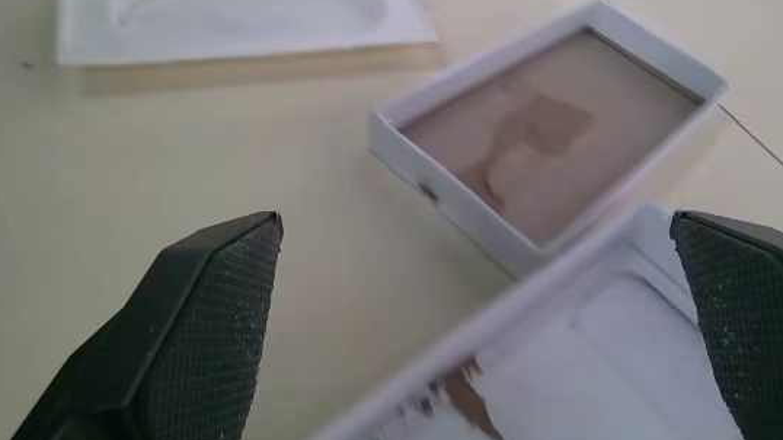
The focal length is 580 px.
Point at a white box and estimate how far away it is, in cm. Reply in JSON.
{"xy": [517, 251], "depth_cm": 21.8}
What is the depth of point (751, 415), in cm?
7.7
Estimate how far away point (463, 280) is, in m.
0.221
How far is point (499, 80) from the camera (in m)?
0.303
